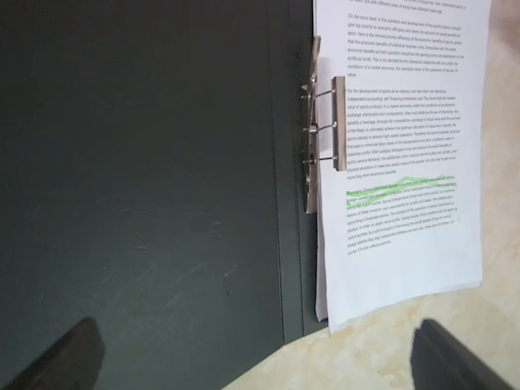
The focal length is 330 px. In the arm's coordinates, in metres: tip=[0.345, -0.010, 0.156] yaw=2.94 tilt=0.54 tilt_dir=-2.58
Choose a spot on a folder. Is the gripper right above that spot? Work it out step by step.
Folder: pixel (54, 113)
Going straight down, the gripper lands at: (168, 209)
Offset right in the image ≈ -0.064 m
Offset up in the image ≈ 0.062 m
Image right, in the arm's axes = (cos(yaw), sin(yaw)) = (cos(2.94), sin(2.94)) = (-0.980, 0.200)
Image up, in the arm's axes = (-sin(yaw), cos(yaw)) = (-0.200, -0.980)
Move = offset right · image right + offset up · image up = -0.064 · (-0.980, 0.200) + 0.062 · (-0.200, -0.980) = (0.050, -0.074) m
Goal = tip + move = (0.345, -0.010) + (0.050, -0.074) = (0.395, -0.084) m
Length of the move = √(0.050² + (-0.074)²) = 0.089 m
Lined up (within 0.02 m)? 0.089 ≥ 0.02, so no
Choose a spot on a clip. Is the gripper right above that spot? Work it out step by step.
Clip: pixel (326, 133)
Going straight down, the gripper lands at: (168, 209)
Offset right in the image ≈ 0.131 m
Offset up in the image ≈ 0.047 m
Image right, in the arm's axes = (cos(yaw), sin(yaw)) = (cos(2.94), sin(2.94)) = (-0.980, 0.200)
Image up, in the arm's axes = (-sin(yaw), cos(yaw)) = (-0.200, -0.980)
Move = offset right · image right + offset up · image up = 0.131 · (-0.980, 0.200) + 0.047 · (-0.200, -0.980) = (-0.138, -0.020) m
Goal = tip + move = (0.345, -0.010) + (-0.138, -0.020) = (0.207, -0.030) m
Length of the move = √((-0.138)² + (-0.020)²) = 0.139 m
Lined up (within 0.02 m)? 0.139 ≥ 0.02, so no
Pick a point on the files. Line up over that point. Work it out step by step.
Files: pixel (402, 213)
Going straight down, the gripper lands at: (168, 209)
Offset right in the image ≈ 0.223 m
Offset up in the image ≈ -0.029 m
Image right, in the arm's axes = (cos(yaw), sin(yaw)) = (cos(2.94), sin(2.94)) = (-0.980, 0.200)
Image up, in the arm's axes = (-sin(yaw), cos(yaw)) = (-0.200, -0.980)
Move = offset right · image right + offset up · image up = 0.223 · (-0.980, 0.200) + (-0.029) · (-0.200, -0.980) = (-0.213, 0.073) m
Goal = tip + move = (0.345, -0.010) + (-0.213, 0.073) = (0.132, 0.063) m
Length of the move = √((-0.213)² + 0.073²) = 0.225 m
Lined up already (within 0.02 m)? 0.225 ≥ 0.02, so no
